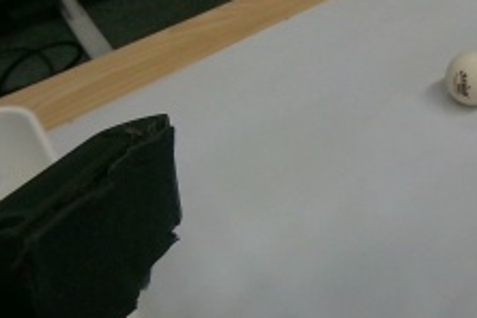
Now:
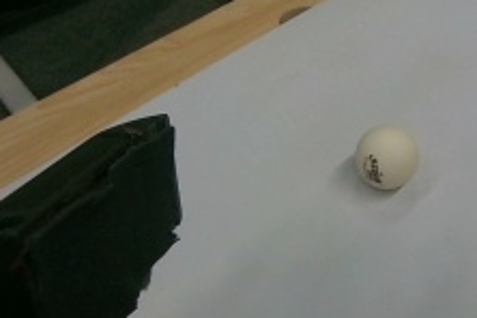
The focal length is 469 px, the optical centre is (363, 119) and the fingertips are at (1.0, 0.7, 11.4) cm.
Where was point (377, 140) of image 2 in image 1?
[467, 59]
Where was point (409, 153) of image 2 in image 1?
out of view
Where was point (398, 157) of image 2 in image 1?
out of view
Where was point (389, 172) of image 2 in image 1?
out of view
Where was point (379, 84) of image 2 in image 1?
[462, 29]
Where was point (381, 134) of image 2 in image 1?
[471, 55]
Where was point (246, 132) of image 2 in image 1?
[346, 55]
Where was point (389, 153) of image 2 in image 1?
out of view
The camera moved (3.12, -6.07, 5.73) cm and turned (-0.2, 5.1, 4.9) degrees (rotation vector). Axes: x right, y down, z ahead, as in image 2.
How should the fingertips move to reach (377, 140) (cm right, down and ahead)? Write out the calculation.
Match in image 1: (467, 59)
Lens distortion: small
Corrected for the turn = (467, 59) rotated by (0.2, -5.1, -4.9) degrees = (419, 51)
Shift in y = 51 - 140 = -89 px
Pixels from centre = 51 - 119 = -68 px
Depth = (focal length * move down - pixels from centre * move ahead) / shift = (469 * (-6.07) - (-68) * 5.73) / (-89) = (-2846.83 - (-389.64)) / (-89) = -2457.19 / (-89) = 27.6 cm
Right of the camera = (x - centre x) * depth / focal length = (377 - 363) * 27.6 / 469 = 0.8 cm
Down from the camera = (y - centre y) * depth / focal length = (140 - 119) * 27.6 / 469 = 1.2 cm
From the fingertips = (right, down, depth) - fingertips = (0.8, 1.2, 27.6) - (1.0, 0.7, 11.4) = (-0.2, 0.5, 16.2) cm
Would closing now pinch that exact spot? no
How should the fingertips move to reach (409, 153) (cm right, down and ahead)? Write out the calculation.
Match in image 1: out of view, so can't triangulate
Estimated depth: about 28.1 cm
Right of the camera = (x - centre x) * depth / focal length = (409 - 363) * 28.1 / 469 = 2.8 cm
Down from the camera = (y - centre y) * depth / focal length = (153 - 119) * 28.1 / 469 = 2.0 cm
From the fingertips = (right, down, depth) - fingertips = (2.8, 2.0, 28.1) - (1.0, 0.7, 11.4) = (1.8, 1.3, 16.7) cm
Would closing now pinch that exact spot? no
